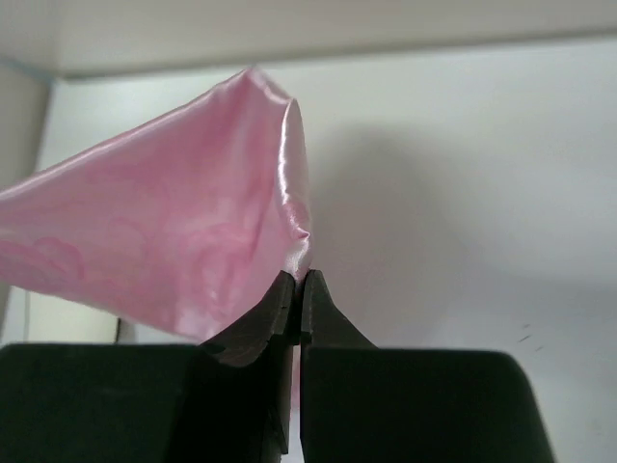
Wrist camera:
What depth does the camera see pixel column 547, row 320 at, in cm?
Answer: 34.5 cm
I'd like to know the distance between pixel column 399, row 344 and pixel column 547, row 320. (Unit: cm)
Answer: 14.0 cm
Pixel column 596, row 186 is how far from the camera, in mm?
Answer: 354 mm
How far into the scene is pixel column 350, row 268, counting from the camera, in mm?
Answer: 426 mm
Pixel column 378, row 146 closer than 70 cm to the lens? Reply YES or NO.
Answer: YES
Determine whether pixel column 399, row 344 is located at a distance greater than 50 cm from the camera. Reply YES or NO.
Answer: NO
